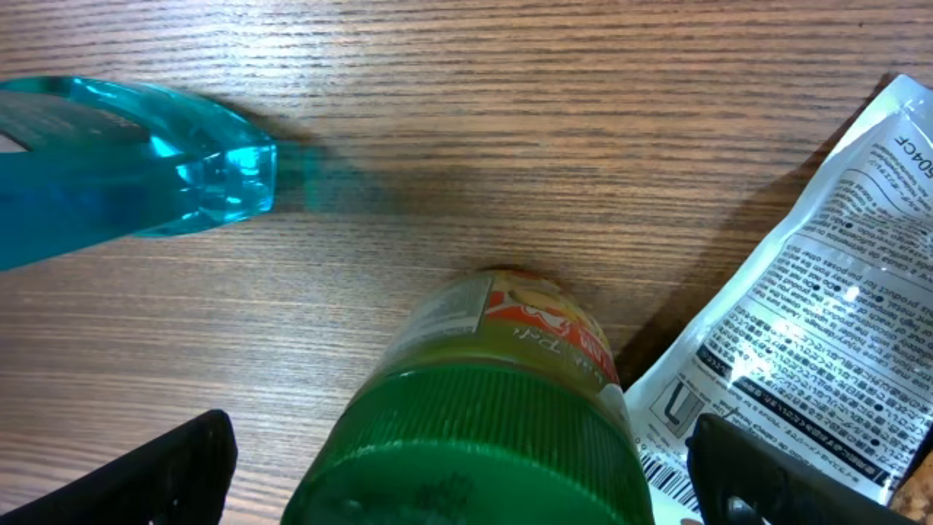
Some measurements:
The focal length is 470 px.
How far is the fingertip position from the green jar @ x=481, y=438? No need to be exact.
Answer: Roughly 28 millimeters.
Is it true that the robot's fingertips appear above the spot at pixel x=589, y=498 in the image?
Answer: Yes.
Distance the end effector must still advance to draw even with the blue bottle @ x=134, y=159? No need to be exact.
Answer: Still 28 millimeters.
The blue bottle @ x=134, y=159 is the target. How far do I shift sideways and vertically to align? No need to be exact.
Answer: Translate 70 millimeters to the left and 49 millimeters up.
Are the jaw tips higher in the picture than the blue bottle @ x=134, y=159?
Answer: No.
